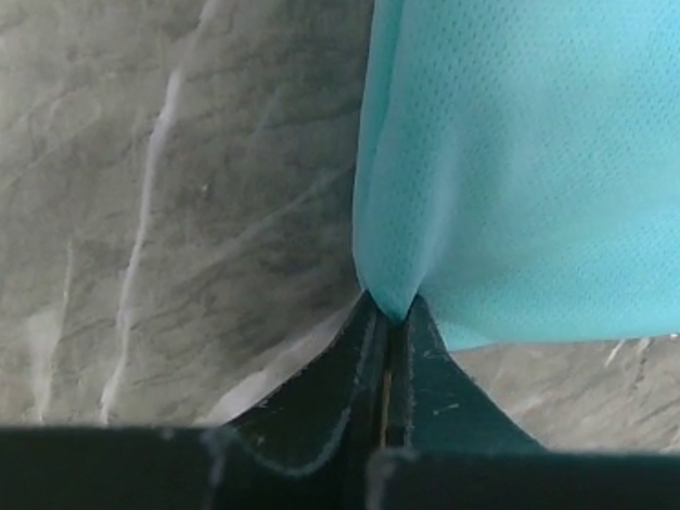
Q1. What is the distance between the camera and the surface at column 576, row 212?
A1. Depth: 6.0 in.

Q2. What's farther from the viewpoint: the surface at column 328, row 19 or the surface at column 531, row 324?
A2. Looks like the surface at column 531, row 324.

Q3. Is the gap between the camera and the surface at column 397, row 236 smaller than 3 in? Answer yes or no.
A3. No.

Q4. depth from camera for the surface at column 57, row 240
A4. Around 5.0 in.

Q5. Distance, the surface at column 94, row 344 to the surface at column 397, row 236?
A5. 2.4 in

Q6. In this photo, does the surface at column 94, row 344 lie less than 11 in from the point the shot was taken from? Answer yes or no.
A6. Yes.

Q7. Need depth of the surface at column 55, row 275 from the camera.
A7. Its depth is about 5.1 in.

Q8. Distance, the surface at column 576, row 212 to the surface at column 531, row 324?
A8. Somewhere around 1.2 in.

